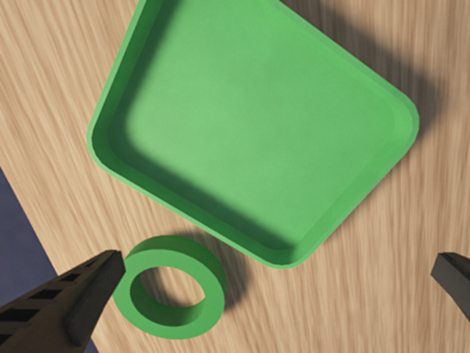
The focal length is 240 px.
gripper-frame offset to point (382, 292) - 13.2 cm right / 14.6 cm down / 12.4 cm forward
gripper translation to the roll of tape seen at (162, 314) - 9.6 cm left / 18.2 cm down / 11.9 cm forward
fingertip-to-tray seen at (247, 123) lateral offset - 0.8 cm left
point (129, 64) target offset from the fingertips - 9.7 cm left / 6.5 cm up / 13.3 cm forward
